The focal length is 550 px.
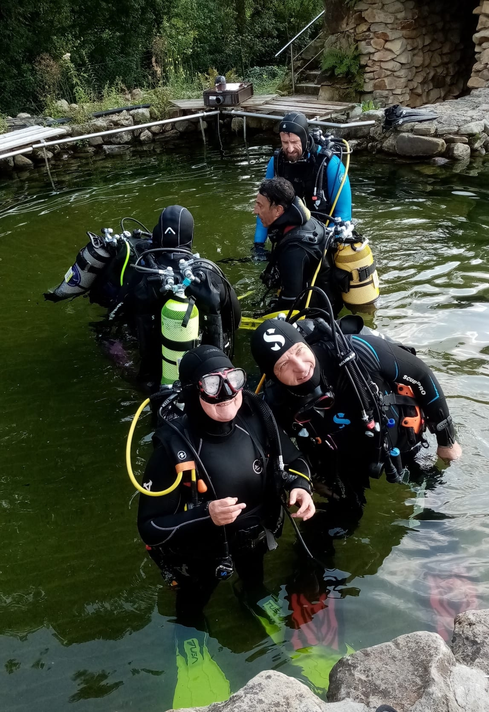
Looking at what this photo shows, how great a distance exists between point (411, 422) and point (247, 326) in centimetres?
242

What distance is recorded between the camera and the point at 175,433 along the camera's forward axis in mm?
2465

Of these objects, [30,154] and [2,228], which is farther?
[30,154]

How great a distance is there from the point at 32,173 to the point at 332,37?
23.1 feet

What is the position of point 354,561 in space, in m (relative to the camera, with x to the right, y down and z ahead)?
(0.66, 1.22, 3.31)

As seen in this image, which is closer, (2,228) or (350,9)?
(2,228)

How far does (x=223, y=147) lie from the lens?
11797 mm

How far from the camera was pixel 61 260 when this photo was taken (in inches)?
289

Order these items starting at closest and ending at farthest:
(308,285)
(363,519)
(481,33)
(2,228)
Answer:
(363,519), (308,285), (2,228), (481,33)

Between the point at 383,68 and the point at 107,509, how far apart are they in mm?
10834

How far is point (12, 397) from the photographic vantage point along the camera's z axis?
16.5 feet

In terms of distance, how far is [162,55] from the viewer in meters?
16.7

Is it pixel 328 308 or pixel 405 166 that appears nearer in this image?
pixel 328 308

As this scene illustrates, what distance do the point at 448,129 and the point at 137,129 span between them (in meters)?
6.71

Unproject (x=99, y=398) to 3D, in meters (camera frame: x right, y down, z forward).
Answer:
(-1.29, 0.38, 4.94)

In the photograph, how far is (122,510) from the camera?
3.83 metres

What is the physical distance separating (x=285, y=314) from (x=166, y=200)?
5.77 m

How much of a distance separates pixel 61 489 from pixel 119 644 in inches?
54.1

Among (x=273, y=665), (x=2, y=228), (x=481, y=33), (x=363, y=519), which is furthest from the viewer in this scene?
(x=481, y=33)

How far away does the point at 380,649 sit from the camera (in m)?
2.20

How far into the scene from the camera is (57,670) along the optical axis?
9.49ft

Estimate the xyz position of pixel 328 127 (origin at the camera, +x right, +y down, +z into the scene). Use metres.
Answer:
(1.55, -4.22, 10.23)

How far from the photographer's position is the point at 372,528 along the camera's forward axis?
137 inches
